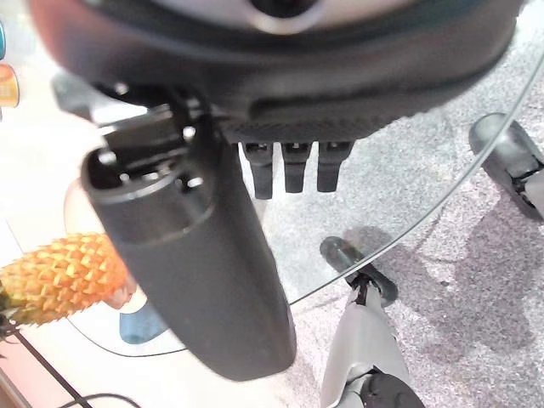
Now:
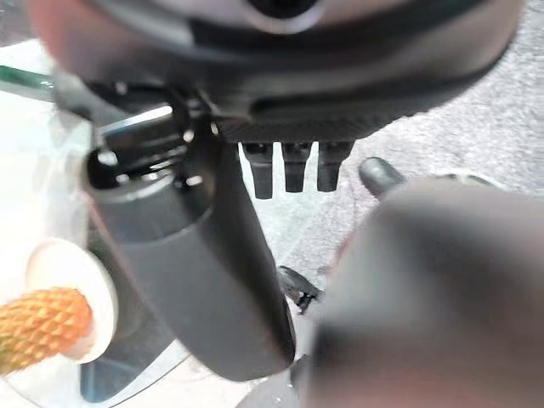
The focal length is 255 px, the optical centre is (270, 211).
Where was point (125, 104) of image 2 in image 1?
moved
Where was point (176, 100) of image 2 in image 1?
on the gripper
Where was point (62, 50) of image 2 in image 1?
on the gripper
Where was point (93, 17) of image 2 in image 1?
on the gripper
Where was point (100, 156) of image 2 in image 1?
on the gripper
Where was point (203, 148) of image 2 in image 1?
on the gripper
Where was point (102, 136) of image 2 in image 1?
on the gripper
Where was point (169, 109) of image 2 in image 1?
moved
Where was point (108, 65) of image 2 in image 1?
on the gripper
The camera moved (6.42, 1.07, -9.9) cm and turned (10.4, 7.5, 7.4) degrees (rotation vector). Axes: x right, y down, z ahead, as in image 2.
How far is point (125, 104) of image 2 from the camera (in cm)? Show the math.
Match in image 1: it moved, so can't triangulate
Depth by eye ≈ 5.8 cm
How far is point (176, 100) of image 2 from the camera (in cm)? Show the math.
Match in image 1: it moves with the camera, so can't triangulate
Depth by eye ≈ 5.9 cm
